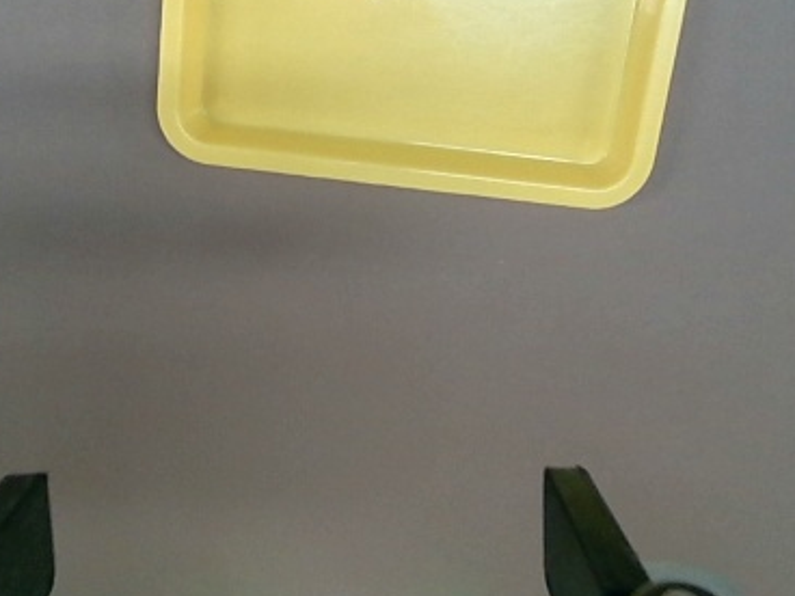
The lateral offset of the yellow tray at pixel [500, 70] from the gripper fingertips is 11.5 centimeters to the right.
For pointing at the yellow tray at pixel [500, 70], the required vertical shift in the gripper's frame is up.
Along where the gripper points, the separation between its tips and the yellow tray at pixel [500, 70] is 41.6 centimeters.
